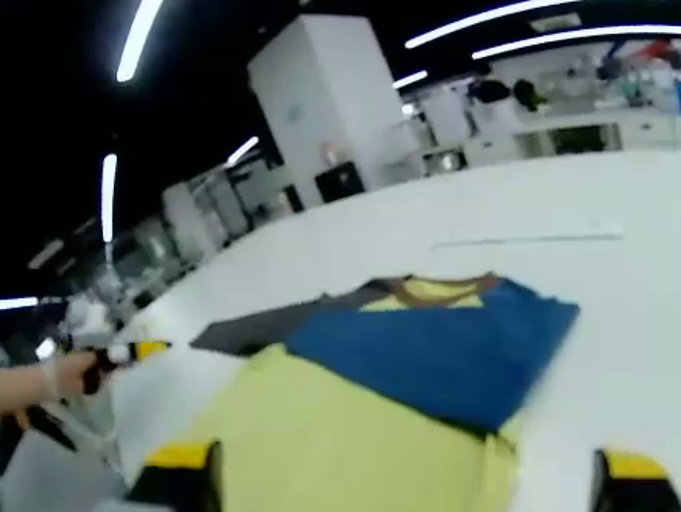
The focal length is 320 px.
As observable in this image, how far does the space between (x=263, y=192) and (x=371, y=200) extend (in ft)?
16.468

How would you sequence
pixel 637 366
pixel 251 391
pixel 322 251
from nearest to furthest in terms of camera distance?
pixel 637 366
pixel 251 391
pixel 322 251

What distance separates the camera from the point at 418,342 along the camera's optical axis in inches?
11.61

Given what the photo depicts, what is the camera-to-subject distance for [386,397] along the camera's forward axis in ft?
0.816

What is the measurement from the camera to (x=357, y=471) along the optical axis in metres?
0.190

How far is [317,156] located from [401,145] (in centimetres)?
87.8

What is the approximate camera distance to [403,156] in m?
2.742

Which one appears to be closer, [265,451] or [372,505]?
[372,505]

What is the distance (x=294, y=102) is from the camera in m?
3.017

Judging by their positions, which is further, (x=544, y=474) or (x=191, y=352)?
(x=191, y=352)

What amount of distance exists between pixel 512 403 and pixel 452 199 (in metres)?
0.645

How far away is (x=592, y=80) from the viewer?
3.752 meters

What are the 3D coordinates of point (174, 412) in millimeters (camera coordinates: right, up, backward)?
(-253, -212, -385)

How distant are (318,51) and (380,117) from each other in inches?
37.32

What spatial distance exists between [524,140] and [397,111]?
1.541 meters

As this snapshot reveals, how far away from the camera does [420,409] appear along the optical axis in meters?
0.216

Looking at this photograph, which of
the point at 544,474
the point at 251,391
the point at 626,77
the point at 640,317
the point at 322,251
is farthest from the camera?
the point at 626,77

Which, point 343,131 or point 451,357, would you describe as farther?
point 343,131

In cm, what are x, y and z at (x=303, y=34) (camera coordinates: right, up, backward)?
(-46.2, 214.5, -258.2)

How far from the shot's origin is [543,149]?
242.6 cm

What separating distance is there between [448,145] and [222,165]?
16.053 feet

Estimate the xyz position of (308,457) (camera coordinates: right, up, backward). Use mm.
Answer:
(-32, -158, -221)

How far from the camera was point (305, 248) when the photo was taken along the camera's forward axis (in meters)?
0.909
